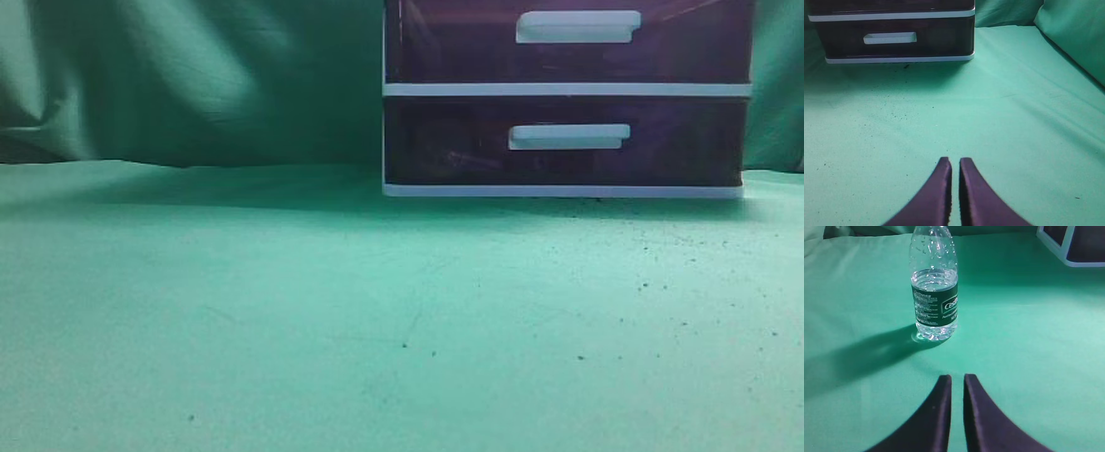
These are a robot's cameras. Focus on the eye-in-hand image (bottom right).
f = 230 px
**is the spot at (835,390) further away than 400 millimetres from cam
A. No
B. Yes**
A

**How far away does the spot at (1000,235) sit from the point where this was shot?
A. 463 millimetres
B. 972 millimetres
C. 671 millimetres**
C

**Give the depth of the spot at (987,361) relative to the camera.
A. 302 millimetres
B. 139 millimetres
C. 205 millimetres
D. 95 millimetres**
A

